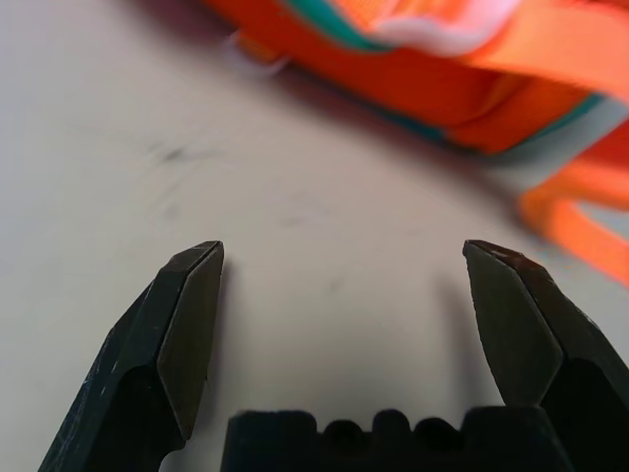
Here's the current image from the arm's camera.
how far behind point (554, 383), depth-wise, is point (204, 93)? [centimeters] Tell me briefly.
Answer:
Estimated 7.5 cm.
At what distance from the camera does the backpack near (423, 52) appear? [centimeters] Tell me briefly.
Answer:
13.1 cm.
What's the distance from my viewpoint to point (296, 71)? [centimeters] Tell me briefly.
Answer:
Somewhere near 17.3 cm.
Is point (442, 216) farther from the camera than point (193, 354), or is it the other way around? Tell me briefly.
Answer:
point (442, 216)
How far from the camera would you say point (269, 191) is? [centimeters] Tell me briefly.
Answer:
Approximately 14.1 cm.
Depth of point (349, 414) from the viewer? [centimeters] Tell me briefly.
Answer:
I'd estimate 11.8 cm.
Based on this photo, what's the distance between point (554, 383) and the backpack near (423, 52)? [centimeters] Tell me briefly.
Answer:
About 10.2 cm.
